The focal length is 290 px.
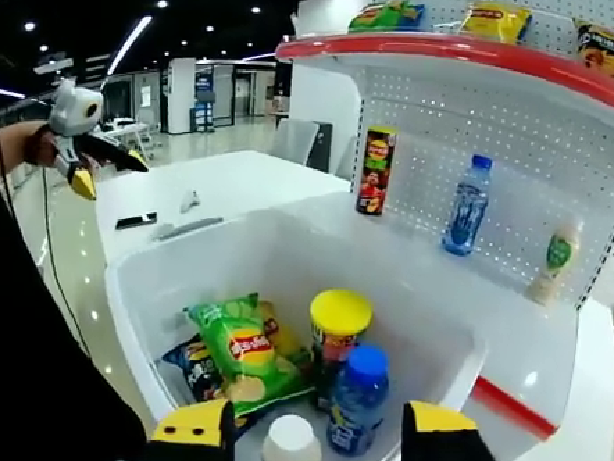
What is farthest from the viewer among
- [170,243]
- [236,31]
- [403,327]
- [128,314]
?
[236,31]

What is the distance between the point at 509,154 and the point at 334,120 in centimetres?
279.9

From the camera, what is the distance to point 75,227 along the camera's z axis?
262.3 centimetres

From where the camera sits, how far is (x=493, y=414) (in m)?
0.265

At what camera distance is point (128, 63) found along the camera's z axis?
17.021 feet

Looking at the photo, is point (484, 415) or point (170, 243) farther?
point (170, 243)

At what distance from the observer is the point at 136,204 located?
1.125 meters

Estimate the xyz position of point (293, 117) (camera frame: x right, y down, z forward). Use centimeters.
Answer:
(-17.1, -144.4, 353.5)

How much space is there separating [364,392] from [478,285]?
1.101 ft

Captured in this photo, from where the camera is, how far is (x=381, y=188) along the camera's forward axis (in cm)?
65.9

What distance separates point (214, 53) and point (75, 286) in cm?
616.2

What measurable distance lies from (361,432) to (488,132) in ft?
1.977

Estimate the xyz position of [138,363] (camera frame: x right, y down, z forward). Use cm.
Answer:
(-15.1, 11.2, 20.8)

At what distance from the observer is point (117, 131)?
172.32 inches

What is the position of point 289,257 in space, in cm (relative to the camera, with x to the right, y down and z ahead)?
(-2.9, 4.6, 49.4)

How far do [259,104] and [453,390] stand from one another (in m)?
7.445

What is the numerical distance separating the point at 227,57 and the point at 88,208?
499.5 centimetres

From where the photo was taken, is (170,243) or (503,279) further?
(503,279)

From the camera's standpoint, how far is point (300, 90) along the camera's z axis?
3338mm

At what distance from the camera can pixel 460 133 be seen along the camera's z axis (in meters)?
0.568

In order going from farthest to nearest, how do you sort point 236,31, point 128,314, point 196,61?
point 196,61
point 236,31
point 128,314

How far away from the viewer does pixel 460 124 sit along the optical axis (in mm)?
561
